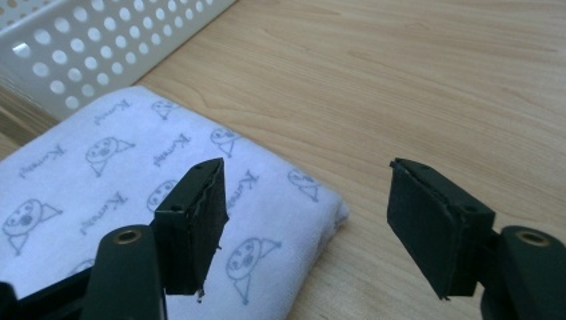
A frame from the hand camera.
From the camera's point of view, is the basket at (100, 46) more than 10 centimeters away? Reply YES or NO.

YES

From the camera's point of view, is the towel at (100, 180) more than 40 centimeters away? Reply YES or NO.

NO

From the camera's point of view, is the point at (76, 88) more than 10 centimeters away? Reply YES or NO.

YES

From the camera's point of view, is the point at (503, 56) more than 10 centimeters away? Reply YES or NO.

YES

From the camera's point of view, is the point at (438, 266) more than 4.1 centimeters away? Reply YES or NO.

YES

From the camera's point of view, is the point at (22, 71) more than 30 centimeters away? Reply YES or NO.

NO

